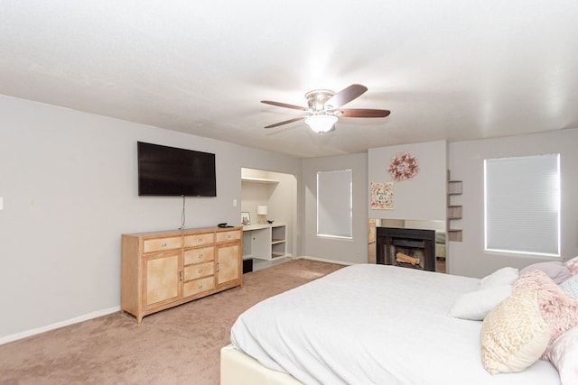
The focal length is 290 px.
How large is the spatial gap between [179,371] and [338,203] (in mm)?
4610

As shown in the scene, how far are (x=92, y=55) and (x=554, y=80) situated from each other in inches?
140

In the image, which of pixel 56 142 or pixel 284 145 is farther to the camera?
pixel 284 145

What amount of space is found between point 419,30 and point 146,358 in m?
3.18

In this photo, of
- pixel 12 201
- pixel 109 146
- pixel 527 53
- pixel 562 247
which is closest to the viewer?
pixel 527 53

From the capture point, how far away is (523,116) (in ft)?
11.3

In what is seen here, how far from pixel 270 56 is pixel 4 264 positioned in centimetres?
314

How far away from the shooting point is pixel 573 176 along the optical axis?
4039mm

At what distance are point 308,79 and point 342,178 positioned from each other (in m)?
4.05

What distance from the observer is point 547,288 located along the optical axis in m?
1.56

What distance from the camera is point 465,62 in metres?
2.11

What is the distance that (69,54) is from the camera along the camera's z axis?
1985 mm

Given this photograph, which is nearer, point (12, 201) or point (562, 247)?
point (12, 201)

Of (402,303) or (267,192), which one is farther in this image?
(267,192)

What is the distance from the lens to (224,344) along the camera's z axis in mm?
2717

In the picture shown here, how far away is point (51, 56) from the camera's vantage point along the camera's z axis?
2.01 m

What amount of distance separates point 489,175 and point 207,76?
4.55 meters

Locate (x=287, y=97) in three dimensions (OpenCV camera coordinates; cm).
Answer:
(-1, -92, 281)

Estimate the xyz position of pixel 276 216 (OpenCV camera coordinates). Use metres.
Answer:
(-0.29, 0.58, 6.89)

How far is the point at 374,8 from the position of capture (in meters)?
1.50

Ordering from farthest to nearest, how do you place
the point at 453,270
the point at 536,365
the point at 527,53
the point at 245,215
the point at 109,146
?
the point at 245,215 → the point at 453,270 → the point at 109,146 → the point at 527,53 → the point at 536,365

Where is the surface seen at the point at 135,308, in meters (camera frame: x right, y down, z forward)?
(-1.73, 1.31, 3.27)

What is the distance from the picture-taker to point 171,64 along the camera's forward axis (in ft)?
7.00
